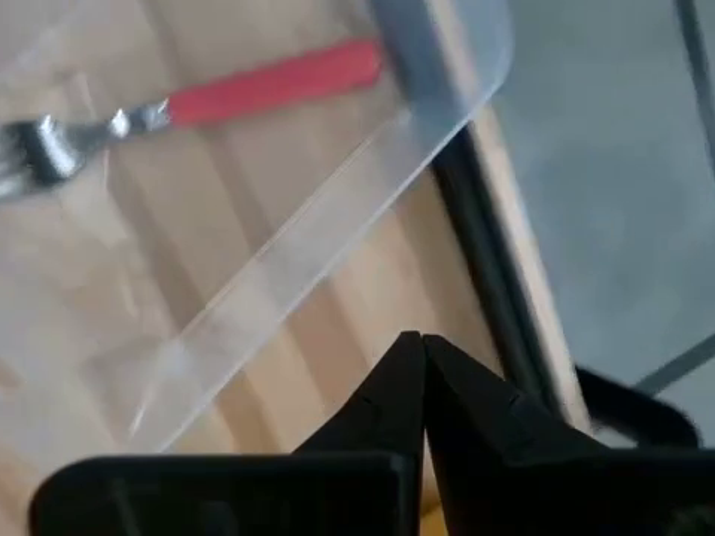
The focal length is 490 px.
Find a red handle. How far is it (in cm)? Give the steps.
Position in the image: (337, 69)
Endpoints: (170, 114), (381, 57)
Span in pixels = sqrt((381 - 170)^2 + (114 - 57)^2) = 219 px
Actual span ≈ 10.0 cm
Distance = focal length * actual span / span in pixels = 490 * 10.0 / 219 = 22.4 cm
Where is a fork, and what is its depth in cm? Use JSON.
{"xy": [0, 163], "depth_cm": 18.8}
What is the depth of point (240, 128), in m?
0.217
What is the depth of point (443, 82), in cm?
22.5
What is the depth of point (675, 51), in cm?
138.4
